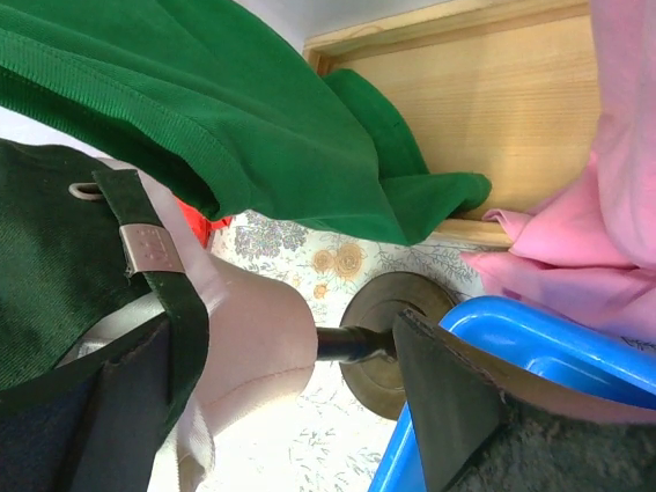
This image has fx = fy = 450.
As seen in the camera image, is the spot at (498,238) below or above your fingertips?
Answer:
Above
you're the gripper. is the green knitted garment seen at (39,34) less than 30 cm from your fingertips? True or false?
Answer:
True
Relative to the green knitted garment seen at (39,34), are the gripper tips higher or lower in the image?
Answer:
Lower
